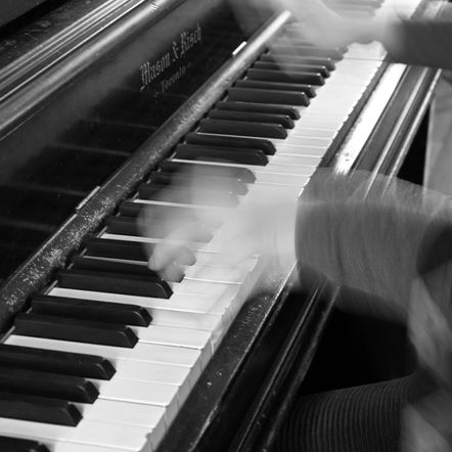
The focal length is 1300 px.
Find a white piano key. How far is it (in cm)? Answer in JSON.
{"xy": [118, 351], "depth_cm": 92.3}
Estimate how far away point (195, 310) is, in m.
0.966
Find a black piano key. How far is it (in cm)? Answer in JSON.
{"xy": [74, 330], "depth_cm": 92.9}
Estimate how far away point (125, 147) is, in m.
1.124
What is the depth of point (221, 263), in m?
1.014
